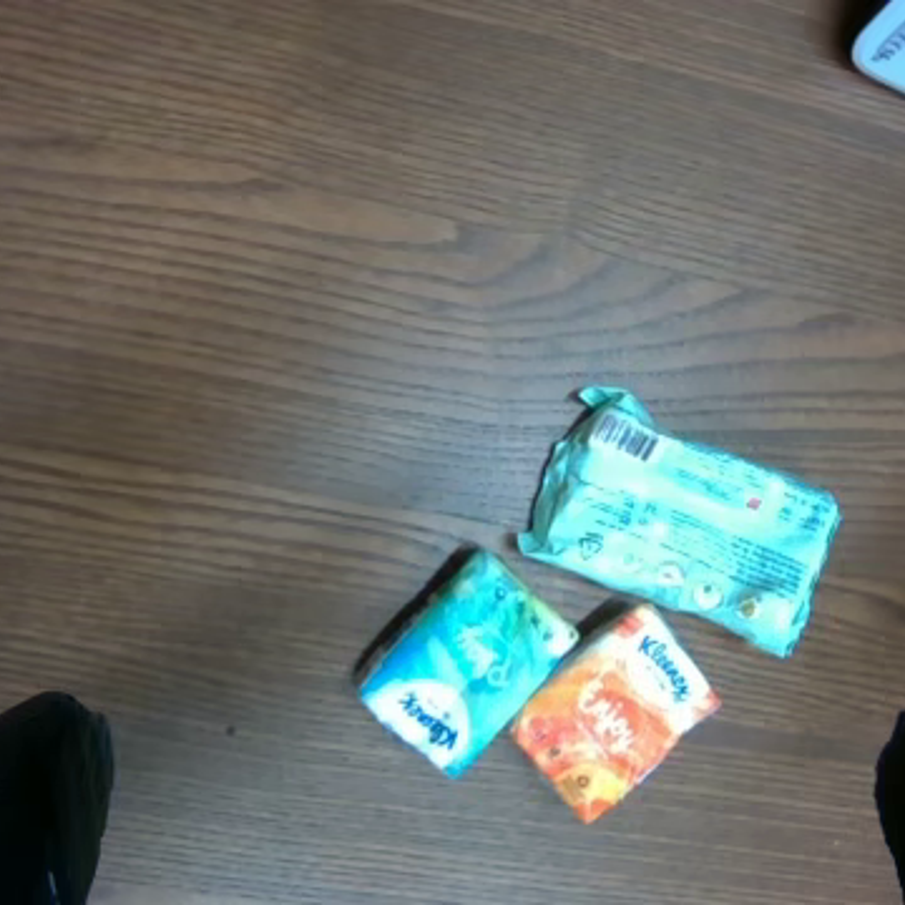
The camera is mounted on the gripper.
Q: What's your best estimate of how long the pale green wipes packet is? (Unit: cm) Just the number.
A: 11.8
